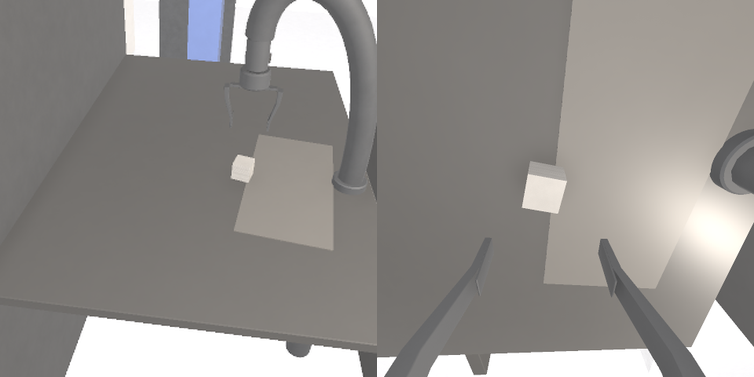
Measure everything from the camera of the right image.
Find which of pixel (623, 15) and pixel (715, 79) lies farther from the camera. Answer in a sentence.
It would be pixel (715, 79).
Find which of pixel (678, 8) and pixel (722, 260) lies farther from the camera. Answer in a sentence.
It would be pixel (722, 260).
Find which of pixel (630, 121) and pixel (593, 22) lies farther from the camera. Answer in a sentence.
It would be pixel (630, 121).
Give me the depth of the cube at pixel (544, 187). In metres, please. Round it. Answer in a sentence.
I'd say 0.25 metres.
